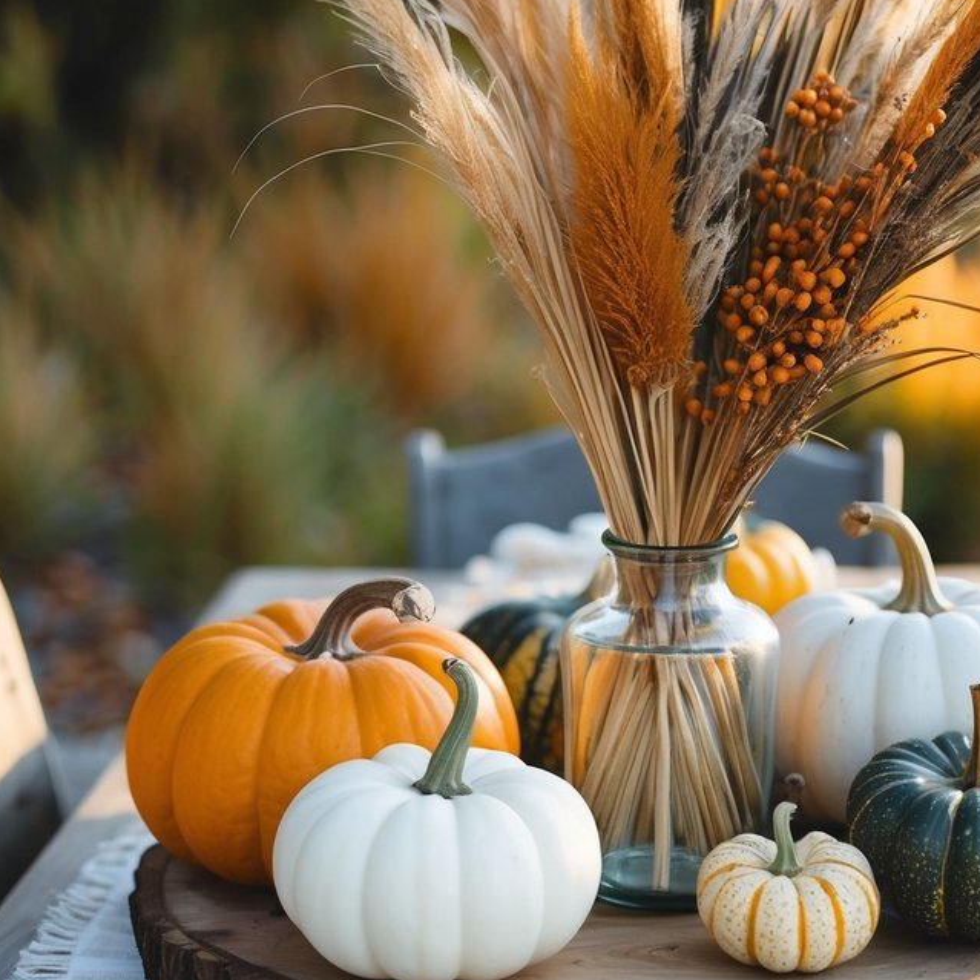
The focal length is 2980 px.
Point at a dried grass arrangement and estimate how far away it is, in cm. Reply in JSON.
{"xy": [695, 106], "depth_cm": 142.2}
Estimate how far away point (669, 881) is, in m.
1.457
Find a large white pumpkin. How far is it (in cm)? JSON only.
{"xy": [928, 669], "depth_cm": 150.0}
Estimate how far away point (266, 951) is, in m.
1.395
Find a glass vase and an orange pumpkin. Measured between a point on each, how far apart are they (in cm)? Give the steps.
Glass vase: at (667, 716), depth ≈ 144.3 cm
Orange pumpkin: at (290, 716), depth ≈ 145.6 cm
Difference across the image ≈ 18.4 cm
Depth difference = 145.6 - 144.3 = 1.3 cm
Straight-line distance = √(difference across the image² + depth difference²) = √(18.4² + 1.3²) = 18.4 cm
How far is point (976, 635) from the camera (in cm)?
151.3
